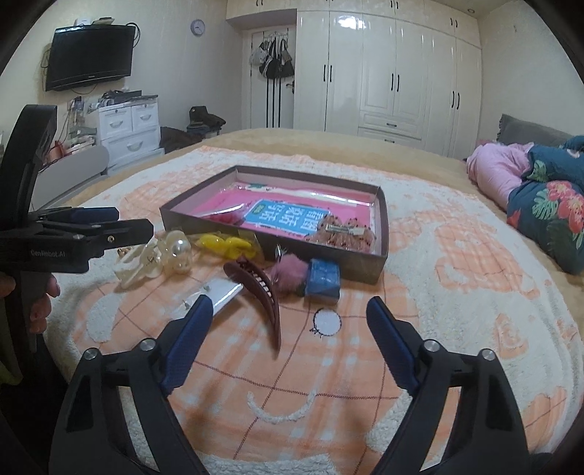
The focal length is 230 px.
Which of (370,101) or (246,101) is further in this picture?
(246,101)

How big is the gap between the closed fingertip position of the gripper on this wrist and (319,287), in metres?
0.073

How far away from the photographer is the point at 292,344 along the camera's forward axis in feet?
0.538

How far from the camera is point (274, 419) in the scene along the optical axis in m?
0.110

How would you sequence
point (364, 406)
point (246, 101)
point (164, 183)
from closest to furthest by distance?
point (364, 406), point (164, 183), point (246, 101)

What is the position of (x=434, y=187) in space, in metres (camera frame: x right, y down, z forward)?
(0.430, -0.158, 0.555)

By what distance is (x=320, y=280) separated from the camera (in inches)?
7.89

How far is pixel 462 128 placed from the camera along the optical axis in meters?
1.876

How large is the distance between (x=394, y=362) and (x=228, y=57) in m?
3.555

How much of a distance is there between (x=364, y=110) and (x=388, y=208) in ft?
8.067

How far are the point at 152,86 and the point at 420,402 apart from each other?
242.8cm

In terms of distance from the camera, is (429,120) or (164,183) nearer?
(164,183)

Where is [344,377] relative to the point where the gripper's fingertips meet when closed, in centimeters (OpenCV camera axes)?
(3.8, 6.3, 0.8)

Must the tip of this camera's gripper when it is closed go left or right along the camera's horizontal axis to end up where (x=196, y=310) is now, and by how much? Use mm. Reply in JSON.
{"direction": "left", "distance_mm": 43}

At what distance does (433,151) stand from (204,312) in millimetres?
2980

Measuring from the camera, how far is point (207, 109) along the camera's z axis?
7.720 feet

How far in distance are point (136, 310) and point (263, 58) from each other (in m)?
3.608

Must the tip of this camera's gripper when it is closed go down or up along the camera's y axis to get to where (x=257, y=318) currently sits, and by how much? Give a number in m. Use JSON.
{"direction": "down", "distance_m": 0.031}

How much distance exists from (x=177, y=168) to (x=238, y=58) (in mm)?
3229

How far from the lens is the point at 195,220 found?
26.4 cm

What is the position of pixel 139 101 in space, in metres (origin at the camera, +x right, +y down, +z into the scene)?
(-1.083, -1.003, 1.102)

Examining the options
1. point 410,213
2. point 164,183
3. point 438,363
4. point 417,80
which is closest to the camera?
point 438,363

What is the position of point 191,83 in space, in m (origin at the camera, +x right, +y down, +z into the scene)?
(-1.117, -1.783, 1.903)

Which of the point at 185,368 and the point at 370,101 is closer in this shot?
the point at 185,368

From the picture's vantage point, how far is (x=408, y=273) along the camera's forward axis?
239 mm

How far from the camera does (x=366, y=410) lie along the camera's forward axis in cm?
11.3

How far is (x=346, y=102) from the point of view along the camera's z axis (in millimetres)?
2231
